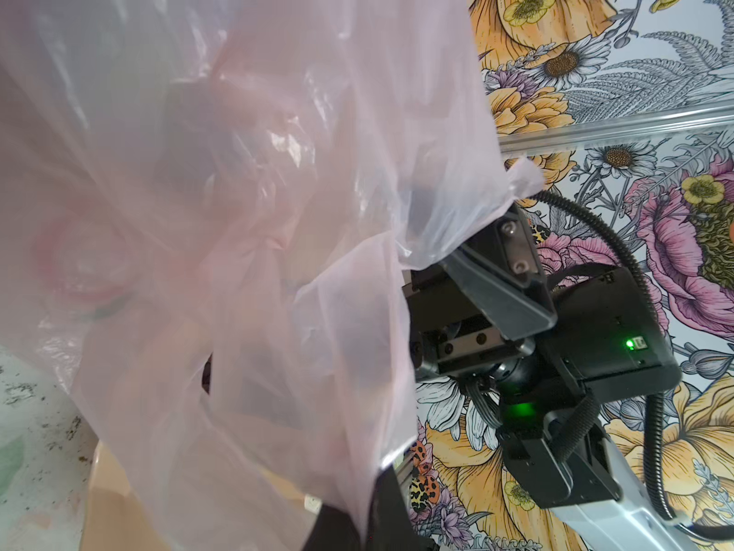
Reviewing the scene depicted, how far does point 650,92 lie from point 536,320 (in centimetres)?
74.5

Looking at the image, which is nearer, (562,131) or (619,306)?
(619,306)

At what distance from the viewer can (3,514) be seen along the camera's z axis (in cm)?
17.3

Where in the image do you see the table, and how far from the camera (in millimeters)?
(6, 390), 170 millimeters

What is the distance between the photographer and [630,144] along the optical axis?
2.220 ft

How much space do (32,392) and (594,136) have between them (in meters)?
0.950

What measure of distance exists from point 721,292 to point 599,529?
615mm

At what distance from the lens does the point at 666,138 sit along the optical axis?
0.649 m

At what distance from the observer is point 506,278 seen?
0.391ft

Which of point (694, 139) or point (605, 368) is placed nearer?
point (605, 368)

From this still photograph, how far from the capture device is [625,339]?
0.560ft

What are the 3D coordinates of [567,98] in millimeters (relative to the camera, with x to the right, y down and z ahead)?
(408, -336, 623)

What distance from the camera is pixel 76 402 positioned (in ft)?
0.586

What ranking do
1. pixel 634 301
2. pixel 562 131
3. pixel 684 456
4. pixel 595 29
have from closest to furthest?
pixel 634 301 → pixel 595 29 → pixel 684 456 → pixel 562 131

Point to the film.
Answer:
(220,239)

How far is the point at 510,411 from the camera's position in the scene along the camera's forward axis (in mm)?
221

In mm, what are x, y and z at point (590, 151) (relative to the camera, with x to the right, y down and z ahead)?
(514, -267, 709)

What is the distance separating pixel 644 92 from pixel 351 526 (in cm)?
84.3

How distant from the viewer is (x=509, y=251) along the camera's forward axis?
12.5cm
